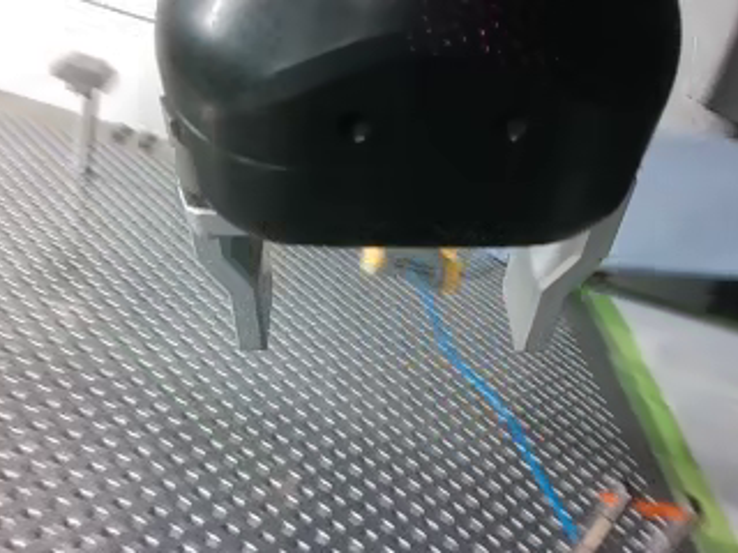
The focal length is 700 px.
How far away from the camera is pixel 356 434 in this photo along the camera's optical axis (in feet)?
1.580

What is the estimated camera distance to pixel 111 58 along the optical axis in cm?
118.1

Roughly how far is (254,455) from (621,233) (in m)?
0.630

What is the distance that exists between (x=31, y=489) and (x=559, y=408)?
414mm

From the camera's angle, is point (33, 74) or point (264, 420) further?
point (33, 74)

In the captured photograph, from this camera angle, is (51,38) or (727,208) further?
(51,38)

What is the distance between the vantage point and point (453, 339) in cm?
64.3

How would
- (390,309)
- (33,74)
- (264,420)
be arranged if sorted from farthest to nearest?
(33,74)
(390,309)
(264,420)

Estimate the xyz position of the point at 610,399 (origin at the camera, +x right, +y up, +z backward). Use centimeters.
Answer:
(21.7, -11.2, -64.0)

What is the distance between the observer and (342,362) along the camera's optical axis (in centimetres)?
55.3

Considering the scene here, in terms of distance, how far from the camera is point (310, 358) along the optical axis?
54.3 cm

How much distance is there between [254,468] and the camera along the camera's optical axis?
425mm

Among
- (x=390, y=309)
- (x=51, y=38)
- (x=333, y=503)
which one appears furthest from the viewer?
(x=51, y=38)

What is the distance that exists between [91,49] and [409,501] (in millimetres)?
1028

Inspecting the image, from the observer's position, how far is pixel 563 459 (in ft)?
1.759

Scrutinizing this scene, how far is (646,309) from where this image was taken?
86.7 cm

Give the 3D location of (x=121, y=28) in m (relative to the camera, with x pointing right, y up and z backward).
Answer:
(-0.411, 0.411, -1.163)

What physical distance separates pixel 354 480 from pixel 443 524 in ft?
0.203

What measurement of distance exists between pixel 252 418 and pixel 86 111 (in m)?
0.363

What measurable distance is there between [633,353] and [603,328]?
4.6 cm

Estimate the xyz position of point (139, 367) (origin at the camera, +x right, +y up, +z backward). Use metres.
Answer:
(-0.155, -0.062, -0.468)

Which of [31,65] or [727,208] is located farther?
[727,208]

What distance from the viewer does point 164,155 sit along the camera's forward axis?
794mm
